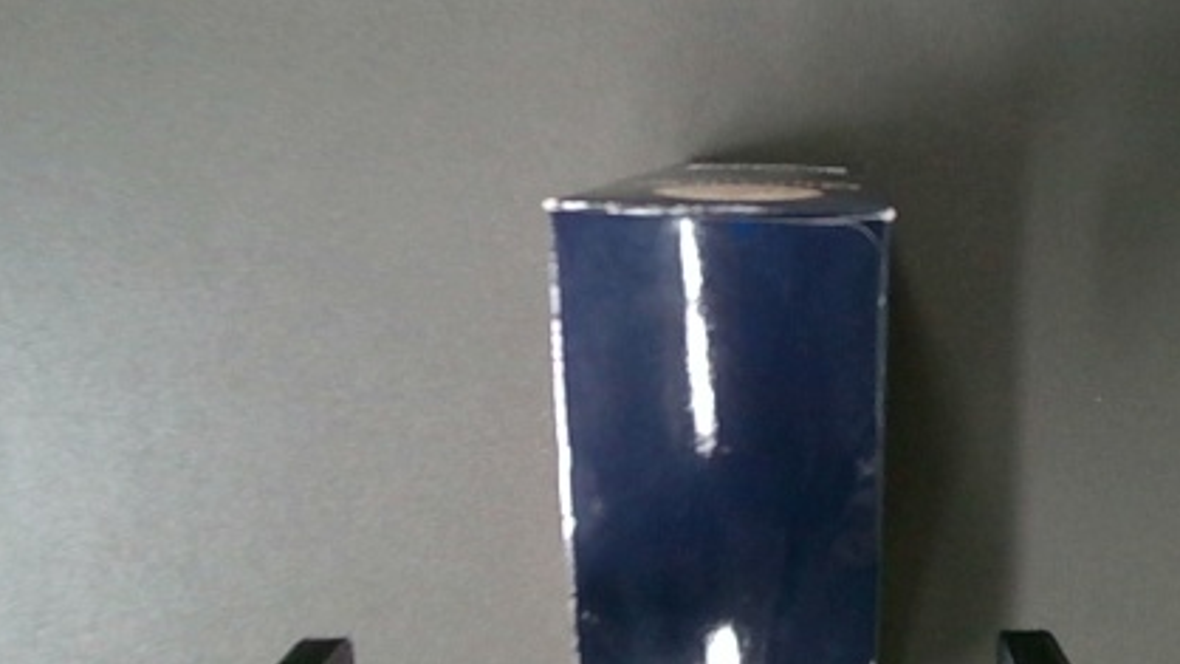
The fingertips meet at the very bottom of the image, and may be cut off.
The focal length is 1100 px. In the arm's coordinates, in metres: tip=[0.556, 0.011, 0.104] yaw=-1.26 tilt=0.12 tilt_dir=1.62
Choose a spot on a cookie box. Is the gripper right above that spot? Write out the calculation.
Cookie box: at (732, 555)
Going straight down, the gripper lands at: (666, 634)
Error right in the picture ≈ 0.014 m
Error up in the picture ≈ 0.025 m
Picture right, in the arm's axes = (cos(yaw), sin(yaw)) = (cos(-1.26), sin(-1.26)) = (0.306, -0.952)
Picture up, in the arm's axes = (-sin(yaw), cos(yaw)) = (0.952, 0.306)
Move = error right × picture right + error up × picture up = 0.014 × (0.306, -0.952) + 0.025 × (0.952, 0.306) = (0.028, -0.006) m
Goal = tip + move = (0.556, 0.011) + (0.028, -0.006) = (0.584, 0.005) m
Length of the move = √(0.028² + (-0.006)²) = 0.029 m
Lined up (within 0.02 m)? 0.029 ≥ 0.02, so no
